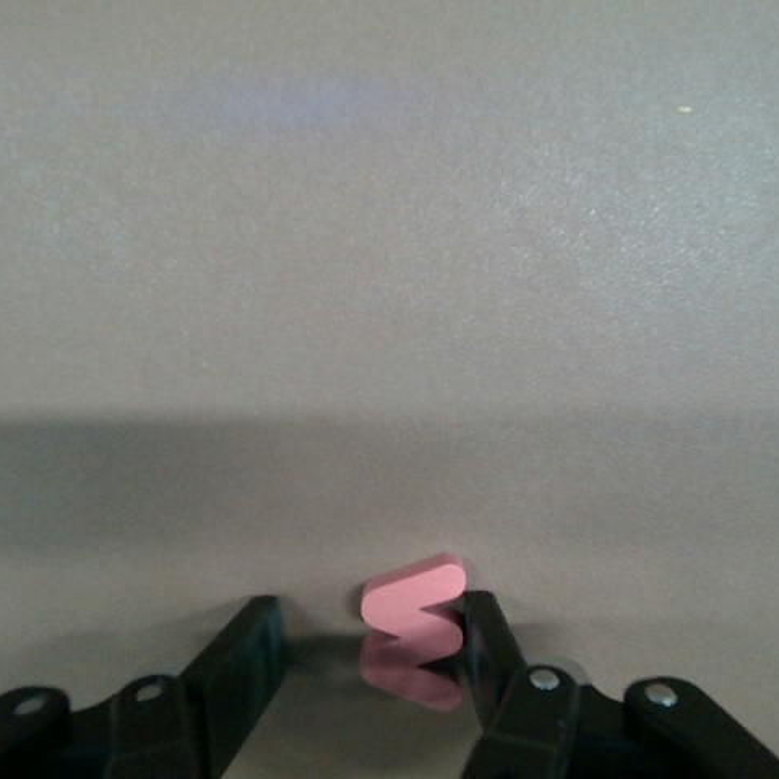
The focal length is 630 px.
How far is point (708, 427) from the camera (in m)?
0.15
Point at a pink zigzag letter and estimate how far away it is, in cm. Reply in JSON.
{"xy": [416, 636], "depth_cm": 14.8}
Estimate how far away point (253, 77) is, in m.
0.14
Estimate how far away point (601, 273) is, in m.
0.15
